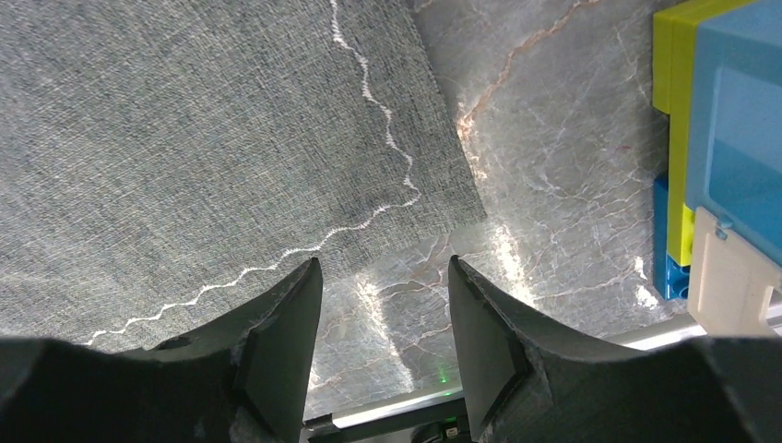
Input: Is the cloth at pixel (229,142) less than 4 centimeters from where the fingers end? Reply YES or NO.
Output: NO
